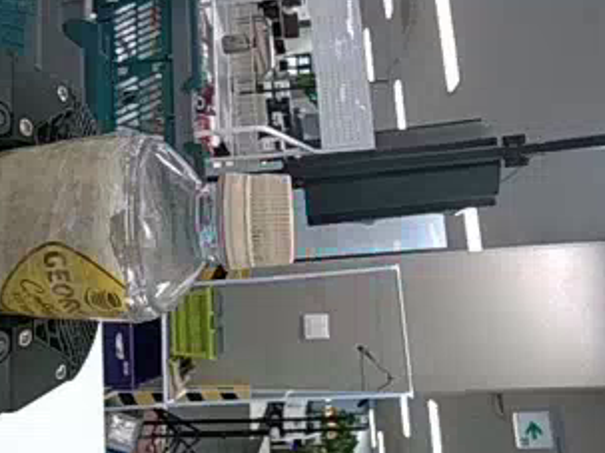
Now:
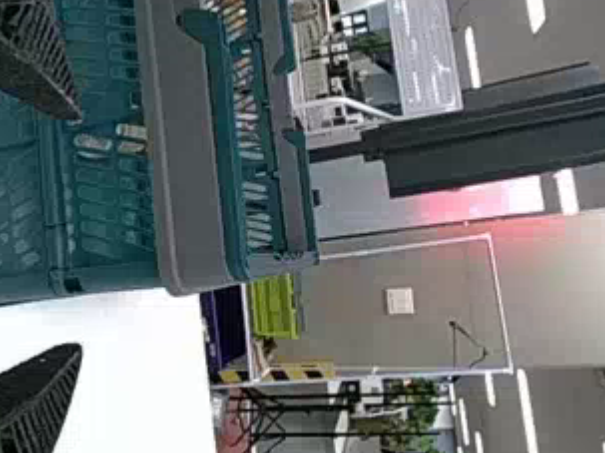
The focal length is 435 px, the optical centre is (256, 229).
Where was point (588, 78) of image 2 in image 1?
[477, 132]
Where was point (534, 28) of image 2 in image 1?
[449, 88]
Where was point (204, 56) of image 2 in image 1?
[83, 59]
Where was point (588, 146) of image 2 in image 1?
[475, 190]
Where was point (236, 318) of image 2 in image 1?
[154, 339]
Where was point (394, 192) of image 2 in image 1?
[311, 220]
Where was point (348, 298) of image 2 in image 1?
[267, 321]
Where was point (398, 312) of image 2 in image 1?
[314, 337]
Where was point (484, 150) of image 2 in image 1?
[391, 187]
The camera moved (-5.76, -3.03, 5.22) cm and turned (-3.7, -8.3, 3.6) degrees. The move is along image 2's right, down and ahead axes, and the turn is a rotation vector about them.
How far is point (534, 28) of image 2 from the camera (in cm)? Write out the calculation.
Match in image 1: (449, 88)
Lens distortion: small
With the camera's turn undone = (449, 88) rotated by (3.7, 8.3, -3.6) degrees = (525, 28)
Shift in x = 525 - 534 = -9 px, too small to triangulate
Depth ≈ 387.0 cm
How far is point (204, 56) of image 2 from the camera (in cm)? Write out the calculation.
Match in image 1: (83, 59)
Lens distortion: small
With the camera's turn undone = (83, 59) rotated by (3.7, 8.3, -3.6) degrees = (138, 44)
Shift in x = 138 - 204 = -66 px
Pixels from centre = 138 - 256 = -118 px
Depth = (focal length * move right - pixels from centre * move ahead) / shift = (435 * (-5.76) - (-118) * 5.22) / (-66) = (-2505.6 - (-615.96)) / (-66) = -1889.64 / (-66) = 28.6 cm
